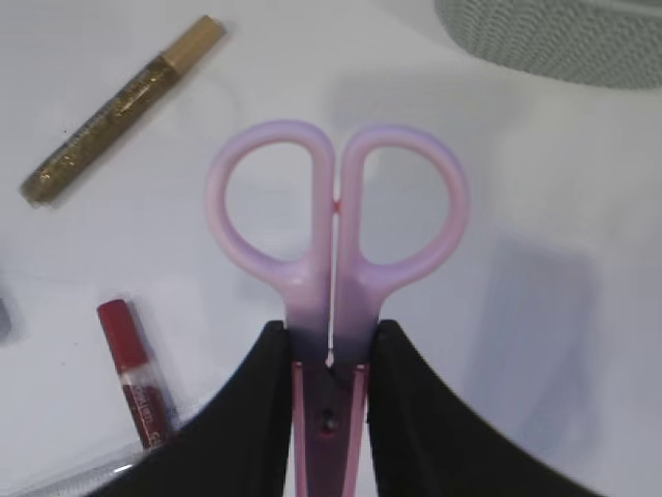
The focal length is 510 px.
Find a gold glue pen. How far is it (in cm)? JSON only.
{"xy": [65, 165], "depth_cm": 25.3}
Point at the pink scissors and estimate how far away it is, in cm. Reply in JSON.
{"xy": [329, 377], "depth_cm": 11.5}
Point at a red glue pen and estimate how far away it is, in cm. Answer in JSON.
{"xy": [141, 388], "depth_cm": 22.9}
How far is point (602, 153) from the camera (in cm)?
24.2
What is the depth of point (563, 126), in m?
0.25
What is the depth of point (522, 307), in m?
0.23
